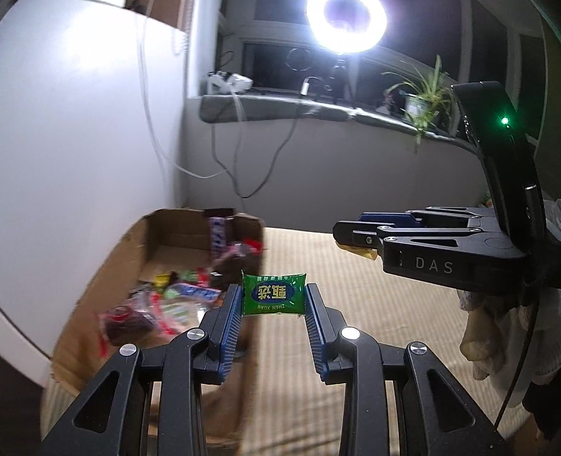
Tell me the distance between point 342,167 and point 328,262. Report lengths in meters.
0.417 meters

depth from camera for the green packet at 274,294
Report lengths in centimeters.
11.8 centimeters

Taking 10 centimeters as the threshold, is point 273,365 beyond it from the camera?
yes

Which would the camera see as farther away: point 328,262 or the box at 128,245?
point 328,262

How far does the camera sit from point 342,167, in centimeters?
65.8 centimeters

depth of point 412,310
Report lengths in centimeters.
26.8 centimeters

